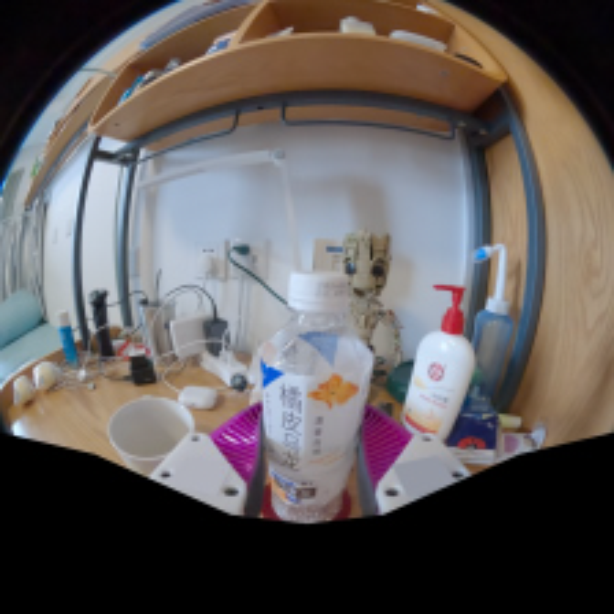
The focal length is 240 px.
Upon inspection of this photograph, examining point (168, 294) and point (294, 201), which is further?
point (168, 294)

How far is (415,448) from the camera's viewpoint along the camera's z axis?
80mm

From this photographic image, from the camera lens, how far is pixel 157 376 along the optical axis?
36.2 centimetres

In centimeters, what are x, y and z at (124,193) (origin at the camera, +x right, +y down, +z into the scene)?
(-51.3, -31.3, 45.4)

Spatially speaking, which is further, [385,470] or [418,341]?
[418,341]

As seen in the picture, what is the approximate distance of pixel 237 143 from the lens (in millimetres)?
423

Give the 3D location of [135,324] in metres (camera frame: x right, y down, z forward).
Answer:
(-0.492, 0.055, 0.549)

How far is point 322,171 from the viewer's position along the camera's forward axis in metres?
0.415

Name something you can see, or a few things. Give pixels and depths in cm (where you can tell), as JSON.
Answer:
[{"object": "counter", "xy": [69, 434]}, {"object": "white cup", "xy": [146, 431], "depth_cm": 17.7}, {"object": "pump bottle", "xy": [442, 376], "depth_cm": 21.6}]

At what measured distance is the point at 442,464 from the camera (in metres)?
0.065

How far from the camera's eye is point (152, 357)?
0.379 meters

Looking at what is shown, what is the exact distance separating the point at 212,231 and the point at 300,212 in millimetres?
196

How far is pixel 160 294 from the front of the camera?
0.529 metres

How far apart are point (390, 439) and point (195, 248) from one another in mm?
524

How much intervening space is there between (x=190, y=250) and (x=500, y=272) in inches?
23.54

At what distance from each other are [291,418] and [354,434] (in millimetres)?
37

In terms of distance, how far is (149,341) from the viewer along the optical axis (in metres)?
0.379
